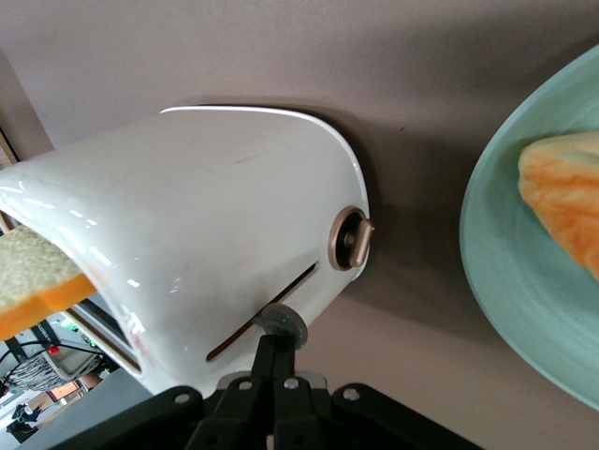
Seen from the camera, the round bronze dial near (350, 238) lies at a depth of 21.3 centimetres.
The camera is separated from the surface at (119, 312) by 15.2 centimetres.
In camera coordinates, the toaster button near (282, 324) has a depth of 15.7 centimetres.
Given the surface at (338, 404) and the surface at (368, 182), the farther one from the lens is the surface at (368, 182).
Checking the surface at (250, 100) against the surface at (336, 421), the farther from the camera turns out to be the surface at (250, 100).
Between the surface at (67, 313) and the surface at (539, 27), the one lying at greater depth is the surface at (67, 313).
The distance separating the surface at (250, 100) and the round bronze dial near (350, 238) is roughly 13.7 centimetres.
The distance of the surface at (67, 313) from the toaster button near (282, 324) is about 19.8 centimetres.
